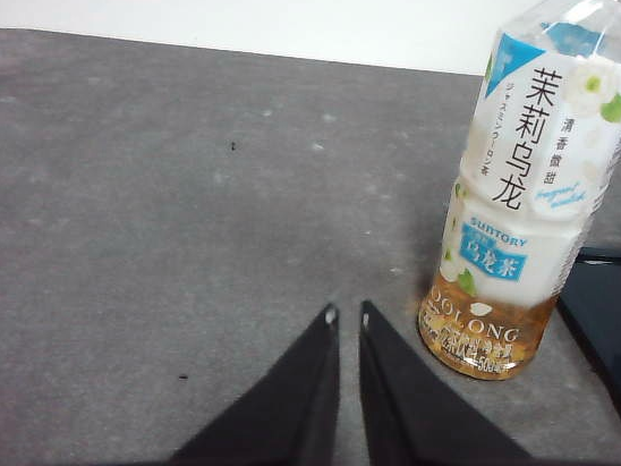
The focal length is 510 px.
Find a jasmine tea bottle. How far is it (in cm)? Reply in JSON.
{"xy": [528, 166], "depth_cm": 20.0}
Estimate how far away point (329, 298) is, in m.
0.309
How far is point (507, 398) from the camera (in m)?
0.266
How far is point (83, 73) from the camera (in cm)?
55.7
